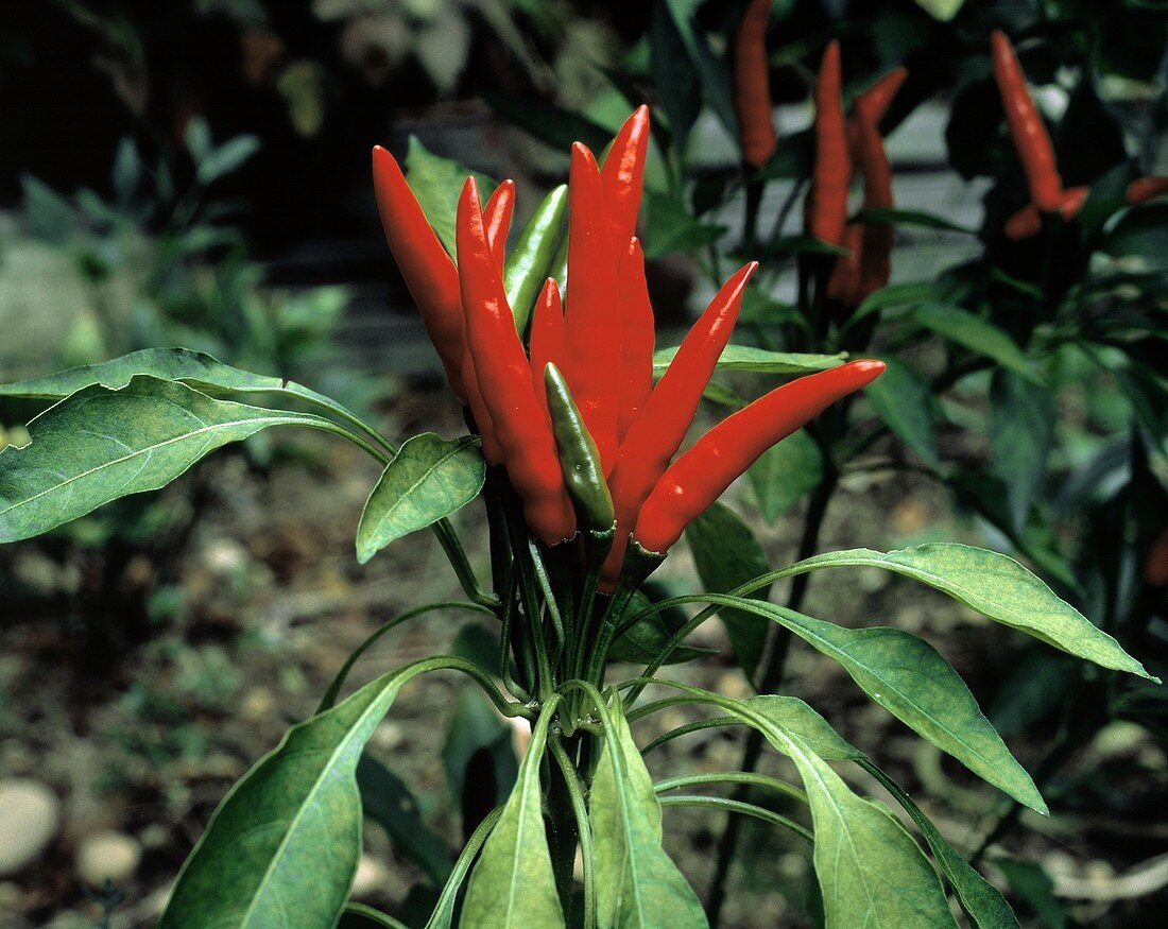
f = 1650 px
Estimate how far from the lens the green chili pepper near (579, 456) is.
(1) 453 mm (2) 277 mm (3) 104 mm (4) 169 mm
(2)
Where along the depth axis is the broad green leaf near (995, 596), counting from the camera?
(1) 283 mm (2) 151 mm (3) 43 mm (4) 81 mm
(1)
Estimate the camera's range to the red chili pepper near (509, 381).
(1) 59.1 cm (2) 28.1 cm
(2)
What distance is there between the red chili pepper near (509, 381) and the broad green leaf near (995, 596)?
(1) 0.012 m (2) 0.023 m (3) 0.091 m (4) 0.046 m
(3)
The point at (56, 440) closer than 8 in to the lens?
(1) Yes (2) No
(2)
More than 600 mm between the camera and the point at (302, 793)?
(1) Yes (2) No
(2)
